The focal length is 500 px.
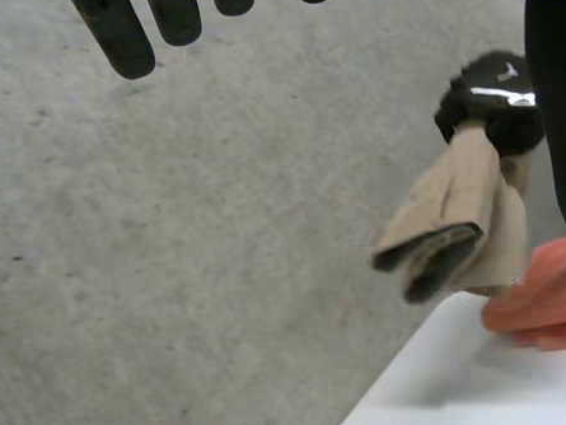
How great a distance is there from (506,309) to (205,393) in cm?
39.8

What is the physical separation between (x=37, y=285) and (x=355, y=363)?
1.517ft

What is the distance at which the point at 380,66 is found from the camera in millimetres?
1049

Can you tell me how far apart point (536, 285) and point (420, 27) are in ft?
2.59

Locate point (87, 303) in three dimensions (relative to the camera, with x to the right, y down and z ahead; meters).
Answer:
(-0.226, 0.105, 0.608)

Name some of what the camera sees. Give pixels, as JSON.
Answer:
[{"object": "beige cloth", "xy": [449, 216]}]

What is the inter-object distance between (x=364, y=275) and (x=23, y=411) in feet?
1.69

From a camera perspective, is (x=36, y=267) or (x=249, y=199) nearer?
(x=36, y=267)

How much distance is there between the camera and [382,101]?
101.5 centimetres

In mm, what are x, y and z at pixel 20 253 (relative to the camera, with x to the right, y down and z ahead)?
(-291, 45, 586)

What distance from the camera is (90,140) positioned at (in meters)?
0.67

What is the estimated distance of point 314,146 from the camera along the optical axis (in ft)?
2.88

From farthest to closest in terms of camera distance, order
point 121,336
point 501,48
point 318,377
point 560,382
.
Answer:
point 501,48 → point 318,377 → point 121,336 → point 560,382

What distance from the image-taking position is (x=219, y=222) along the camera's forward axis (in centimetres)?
73.2

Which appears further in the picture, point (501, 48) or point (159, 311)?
point (501, 48)

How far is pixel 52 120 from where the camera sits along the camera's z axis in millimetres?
647

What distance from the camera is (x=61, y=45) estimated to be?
2.236 ft

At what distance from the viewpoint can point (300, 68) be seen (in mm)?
914
